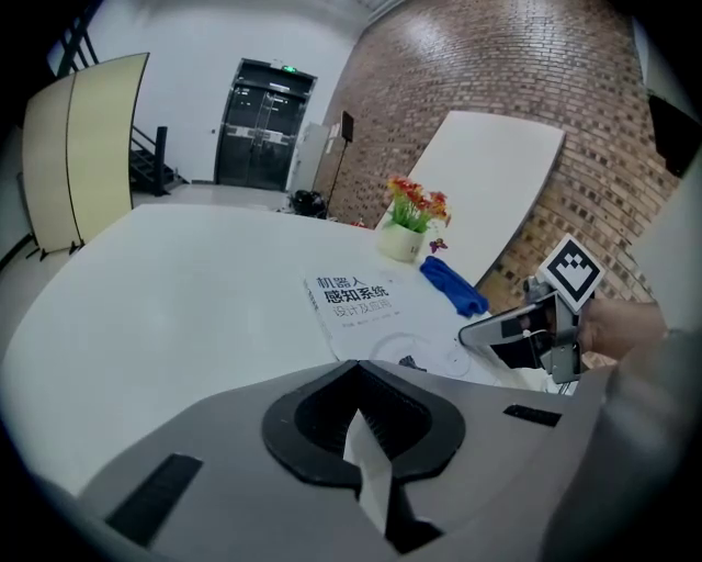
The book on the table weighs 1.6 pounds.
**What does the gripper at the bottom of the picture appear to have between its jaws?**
It has a thin, pale, pointed piece of something between its jaws.

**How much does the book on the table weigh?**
1.6 pounds

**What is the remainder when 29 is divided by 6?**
The remainder is 5.

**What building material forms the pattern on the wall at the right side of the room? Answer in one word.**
Brick

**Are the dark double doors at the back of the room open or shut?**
The dark double doors are shut.

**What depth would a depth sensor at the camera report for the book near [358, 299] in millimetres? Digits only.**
222

